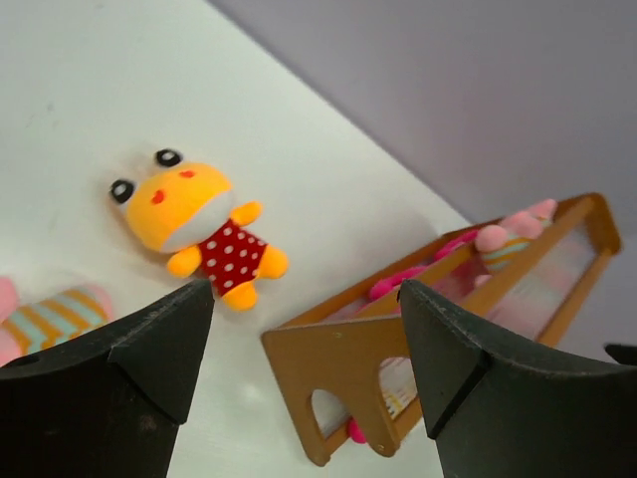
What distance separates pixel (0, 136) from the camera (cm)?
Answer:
38 cm
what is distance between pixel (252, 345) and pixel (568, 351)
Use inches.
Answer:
29 in
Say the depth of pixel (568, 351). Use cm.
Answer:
85 cm
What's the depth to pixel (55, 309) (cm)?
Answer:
33 cm
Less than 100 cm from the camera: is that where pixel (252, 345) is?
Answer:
Yep
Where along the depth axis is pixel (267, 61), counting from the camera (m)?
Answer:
0.63 m
